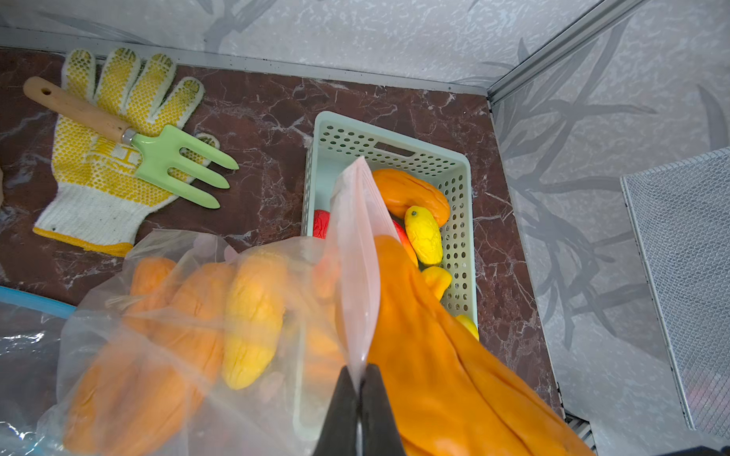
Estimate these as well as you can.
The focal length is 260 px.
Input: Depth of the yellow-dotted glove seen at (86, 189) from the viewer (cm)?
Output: About 26.8 cm.
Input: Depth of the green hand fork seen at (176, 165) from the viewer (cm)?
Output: About 31.0 cm.
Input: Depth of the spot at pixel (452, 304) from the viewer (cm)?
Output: About 41.7 cm.
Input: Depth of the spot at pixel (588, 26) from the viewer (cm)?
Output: About 48.3 cm.
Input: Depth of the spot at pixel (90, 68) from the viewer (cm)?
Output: About 28.9 cm.
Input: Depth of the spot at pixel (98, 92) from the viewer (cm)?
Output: About 29.1 cm.
